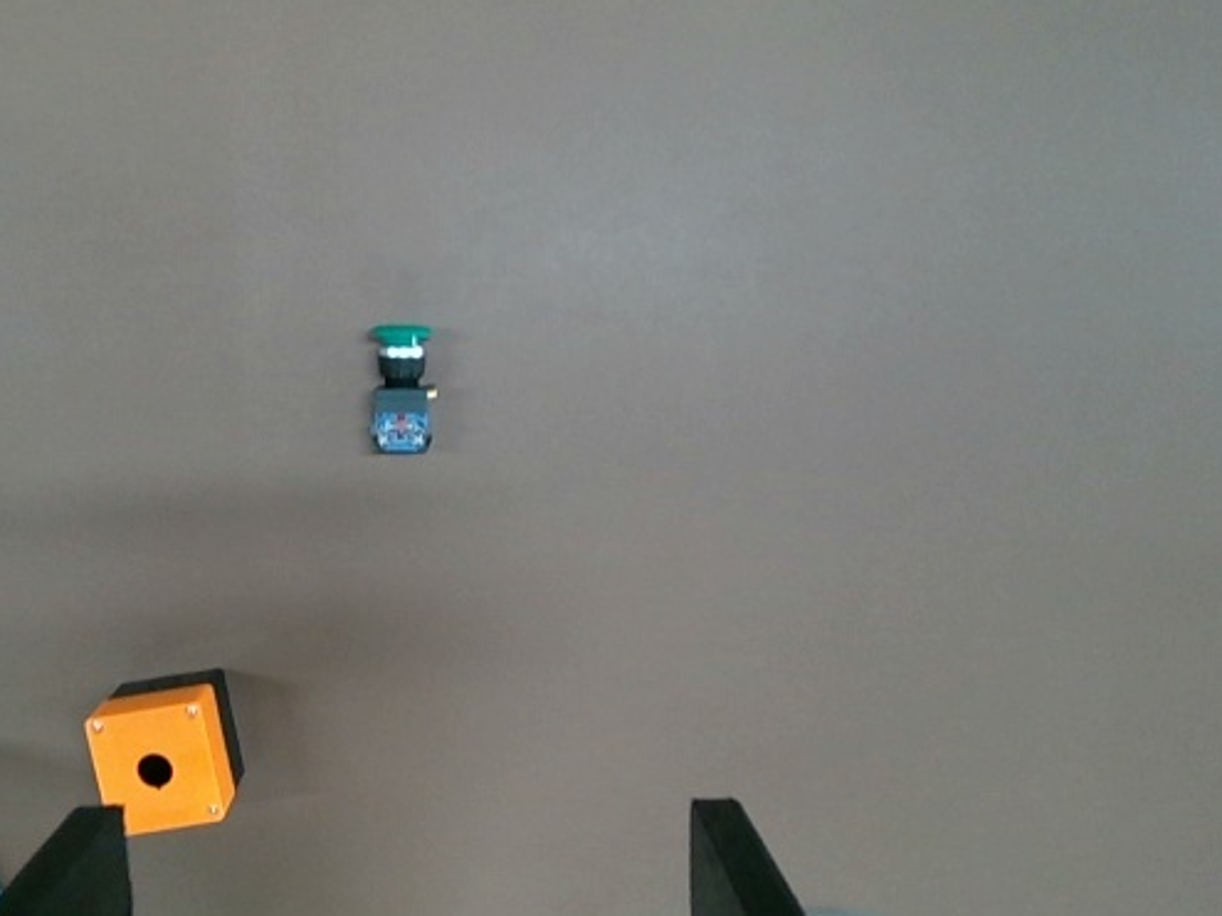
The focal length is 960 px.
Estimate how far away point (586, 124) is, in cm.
58.9
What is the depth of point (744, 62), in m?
0.584
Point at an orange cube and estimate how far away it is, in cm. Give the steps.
Position in the image: (164, 749)
Edge pixels: (151, 688), (176, 831)
Size in pixels = sqrt((176 - 151)**2 + (831 - 688)**2) = 145 px
Real size ~ 9.0 cm
Distance = focal length * real size / size in pixels = 960 * 9.0 / 145 = 59.6 cm
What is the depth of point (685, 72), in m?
0.585
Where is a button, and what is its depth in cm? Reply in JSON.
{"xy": [398, 391], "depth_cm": 58.6}
